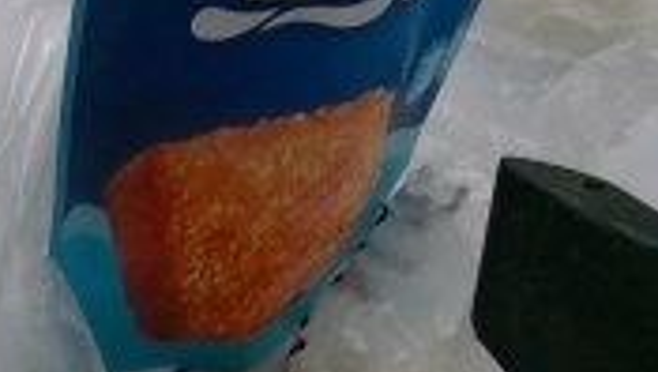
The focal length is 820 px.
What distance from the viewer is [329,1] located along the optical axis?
0.500ft

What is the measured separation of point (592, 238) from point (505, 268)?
0.016m

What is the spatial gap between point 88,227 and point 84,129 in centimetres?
2.8

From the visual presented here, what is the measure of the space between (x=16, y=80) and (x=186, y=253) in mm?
58

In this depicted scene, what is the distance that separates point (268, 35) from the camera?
0.493ft

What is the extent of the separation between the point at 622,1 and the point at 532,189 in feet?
0.742

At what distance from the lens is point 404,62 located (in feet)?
0.615

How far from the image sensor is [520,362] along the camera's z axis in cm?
10.7

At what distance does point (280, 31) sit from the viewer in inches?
5.93

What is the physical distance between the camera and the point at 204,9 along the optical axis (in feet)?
0.452

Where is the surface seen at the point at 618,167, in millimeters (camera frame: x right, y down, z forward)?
(118, -7, 381)

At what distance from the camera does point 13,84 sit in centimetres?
18.4

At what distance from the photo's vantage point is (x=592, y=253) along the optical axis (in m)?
0.095

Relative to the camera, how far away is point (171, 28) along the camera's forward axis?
136 millimetres

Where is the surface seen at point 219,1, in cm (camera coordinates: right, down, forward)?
(-1.9, -3.1, 13.8)

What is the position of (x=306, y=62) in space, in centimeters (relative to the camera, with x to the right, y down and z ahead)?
(-0.5, -2.4, 16.1)

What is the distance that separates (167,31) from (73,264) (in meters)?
0.060
